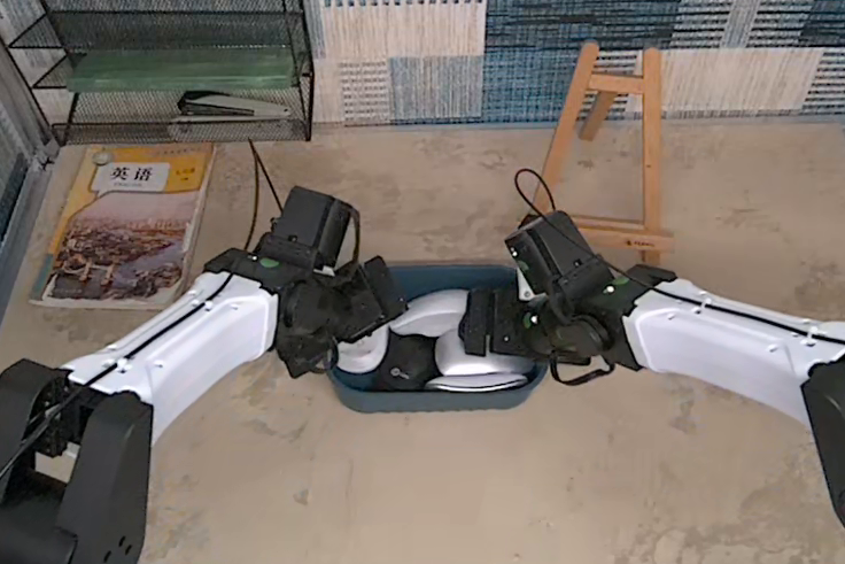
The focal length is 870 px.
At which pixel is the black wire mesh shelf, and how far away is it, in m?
(195, 58), 1.132 m
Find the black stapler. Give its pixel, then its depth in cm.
(196, 101), 112.0 cm
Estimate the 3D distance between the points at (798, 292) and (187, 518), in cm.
74.5
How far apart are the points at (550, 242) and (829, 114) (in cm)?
71.3
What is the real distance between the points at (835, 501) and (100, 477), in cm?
43.4
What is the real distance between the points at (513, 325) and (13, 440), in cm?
49.1
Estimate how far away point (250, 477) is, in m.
0.926
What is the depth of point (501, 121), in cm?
125.6
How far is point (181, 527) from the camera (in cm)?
88.0
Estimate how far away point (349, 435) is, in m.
0.947
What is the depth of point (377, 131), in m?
1.243
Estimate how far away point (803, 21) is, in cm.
114.3
